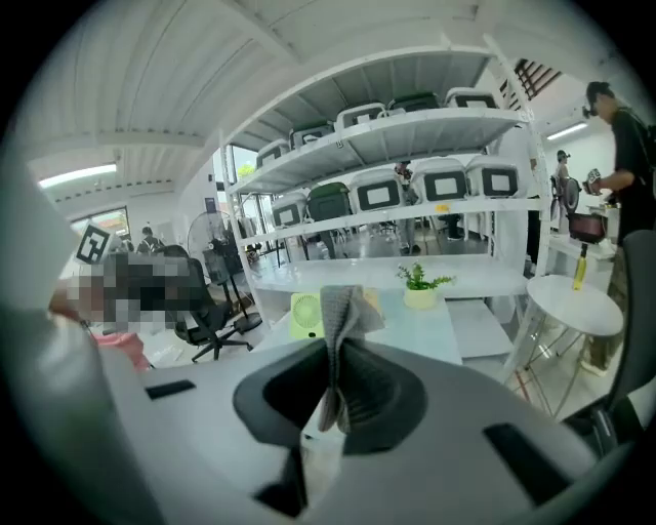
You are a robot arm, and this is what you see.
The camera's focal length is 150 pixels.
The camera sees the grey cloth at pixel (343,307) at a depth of 4.0 in.
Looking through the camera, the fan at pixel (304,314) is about 20.6 in away.
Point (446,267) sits 35.4 in from the camera.
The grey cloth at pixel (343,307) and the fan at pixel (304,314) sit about 18.2 in from each other.
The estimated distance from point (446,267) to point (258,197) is 234.0 in.
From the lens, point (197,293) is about 38.1 in away.
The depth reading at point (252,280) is 48.5 in.
